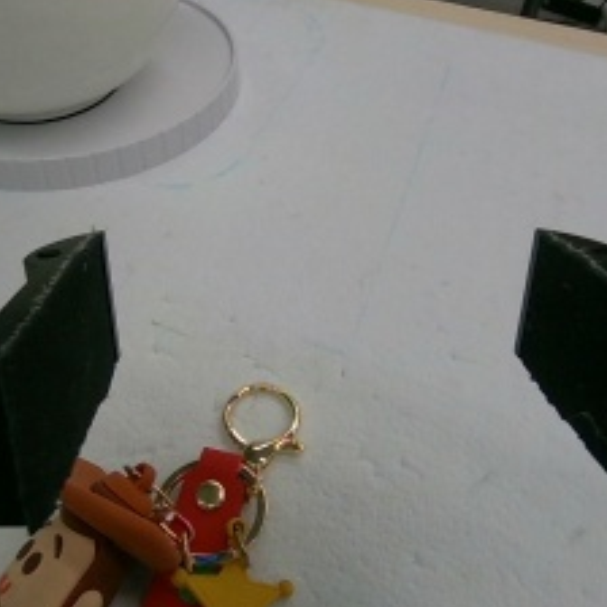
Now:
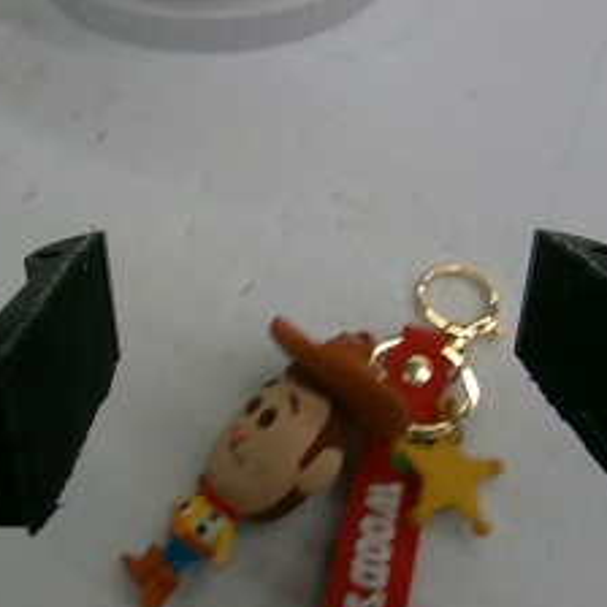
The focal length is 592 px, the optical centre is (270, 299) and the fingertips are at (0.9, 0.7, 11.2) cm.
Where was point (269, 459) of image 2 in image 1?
out of view
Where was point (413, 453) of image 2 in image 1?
[195, 584]
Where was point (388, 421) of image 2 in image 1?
[162, 556]
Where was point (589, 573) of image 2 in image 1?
out of view
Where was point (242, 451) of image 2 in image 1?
[4, 601]
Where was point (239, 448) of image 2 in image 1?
[2, 598]
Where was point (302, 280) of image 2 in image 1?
[114, 409]
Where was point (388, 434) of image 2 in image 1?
[167, 567]
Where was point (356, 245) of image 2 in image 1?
[169, 369]
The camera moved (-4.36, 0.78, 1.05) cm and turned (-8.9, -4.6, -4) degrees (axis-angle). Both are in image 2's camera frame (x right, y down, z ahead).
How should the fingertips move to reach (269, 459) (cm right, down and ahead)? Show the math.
Match in image 1: out of view, so can't triangulate
Depth ≈ 12.3 cm
Right of the camera = (x - centre x) · depth / focal length = (269 - 270) · 12.3 / 592 = 0.0 cm
Down from the camera = (y - centre y) · depth / focal length = (459 - 299) · 12.3 / 592 = 3.3 cm
From the fingertips = (right, down, depth) - fingertips = (0.0, 3.3, 12.3) - (0.9, 0.7, 11.2) = (-0.9, 2.6, 1.1) cm
If I closed now, would that point be between the fingertips? no
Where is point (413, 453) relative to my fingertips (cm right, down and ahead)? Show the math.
Match in image 1: (195, 584)
Lens distortion: small
Without the rotation = (195, 584) rotated by (8.9, 4.6, 4) degrees = (231, 472)
Disparity in x = 231 - 413 = -182 px
Pixels from centre = 231 - 270 = -39 px
Depth = (focal length · move right - pixels from centre · move ahead) / disparity = (592 · (-4.36) - (-39) · 1.05) / (-182) = (-2581.12 - (-40.95)) / (-182) = -2540.17 / (-182) = 14.0 cm
Right of the camera = (x - centre x) · depth / focal length = (413 - 270) · 14.0 / 592 = 3.4 cm
Down from the camera = (y - centre y) · depth / focal length = (453 - 299) · 14.0 / 592 = 3.6 cm
From the fingertips = (right, down, depth) - fingertips = (3.4, 3.6, 14.0) - (0.9, 0.7, 11.2) = (2.5, 2.9, 2.8) cm
If I closed now, would that point be between the fingertips? no
